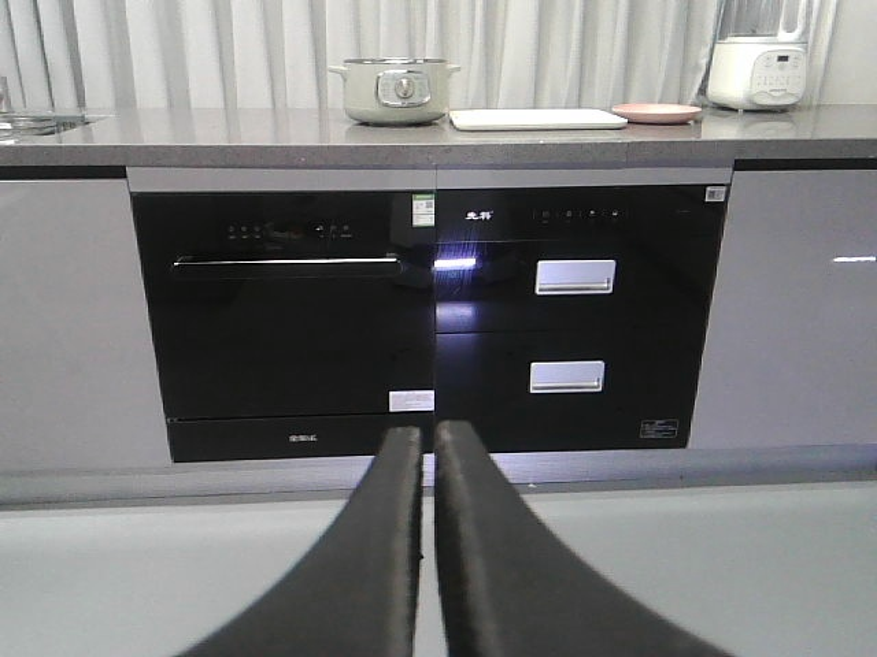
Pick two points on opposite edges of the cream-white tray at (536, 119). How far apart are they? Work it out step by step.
Physical span ≈ 38.1 cm
Edge pixels: (450, 119), (625, 119)
Span in the image = 625 - 450 = 175 px
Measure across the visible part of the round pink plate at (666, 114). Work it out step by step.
Physical span ≈ 18.3 cm
Edge pixels: (613, 112), (697, 116)
Span in the image = sqrt((697 - 613)^2 + (116 - 112)^2) = 84 px
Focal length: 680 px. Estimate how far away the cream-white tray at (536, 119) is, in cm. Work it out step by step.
Distance from the camera = focal length * physical span / span in the image = 680 * 38.1 / 175 = 148.0 cm
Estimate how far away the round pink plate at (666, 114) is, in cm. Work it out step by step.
Distance from the camera = focal length * physical span / span in the image = 680 * 18.3 / 84 = 148.1 cm
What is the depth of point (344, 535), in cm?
8.2
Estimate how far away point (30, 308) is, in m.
1.37
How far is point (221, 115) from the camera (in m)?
1.68
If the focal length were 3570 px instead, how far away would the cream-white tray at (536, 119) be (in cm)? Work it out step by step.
Distance from the camera = focal length * physical span / span in the image = 3570 * 38.1 / 175 = 777.2 cm
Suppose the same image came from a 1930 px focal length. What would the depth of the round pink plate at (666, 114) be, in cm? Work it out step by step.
Distance from the camera = focal length * physical span / span in the image = 1930 * 18.3 / 84 = 420.5 cm
